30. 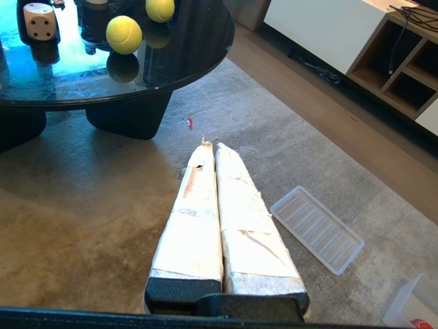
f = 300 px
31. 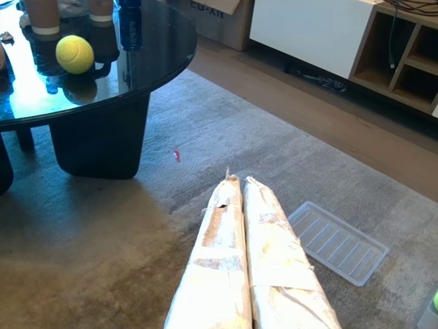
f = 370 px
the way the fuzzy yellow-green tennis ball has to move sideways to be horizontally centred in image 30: right.
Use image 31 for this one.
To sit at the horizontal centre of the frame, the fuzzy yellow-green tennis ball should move right.
